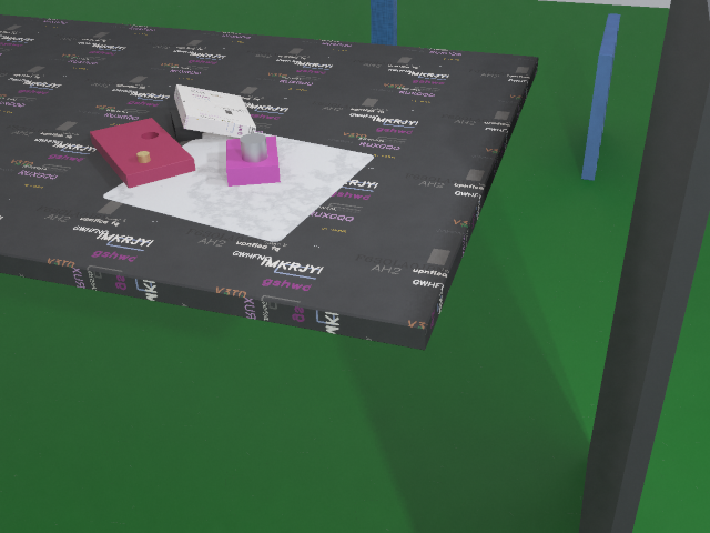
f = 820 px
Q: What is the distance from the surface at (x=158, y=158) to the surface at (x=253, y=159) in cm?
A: 14
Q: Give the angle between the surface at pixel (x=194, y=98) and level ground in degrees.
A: 18
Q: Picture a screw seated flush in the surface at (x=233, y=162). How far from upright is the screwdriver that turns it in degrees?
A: 1
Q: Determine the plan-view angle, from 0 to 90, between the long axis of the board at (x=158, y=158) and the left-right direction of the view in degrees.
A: 59
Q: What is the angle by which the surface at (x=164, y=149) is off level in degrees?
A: 0
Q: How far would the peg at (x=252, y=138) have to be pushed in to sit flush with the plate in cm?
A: 3
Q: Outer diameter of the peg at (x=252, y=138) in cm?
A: 3
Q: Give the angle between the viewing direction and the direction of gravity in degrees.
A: 57
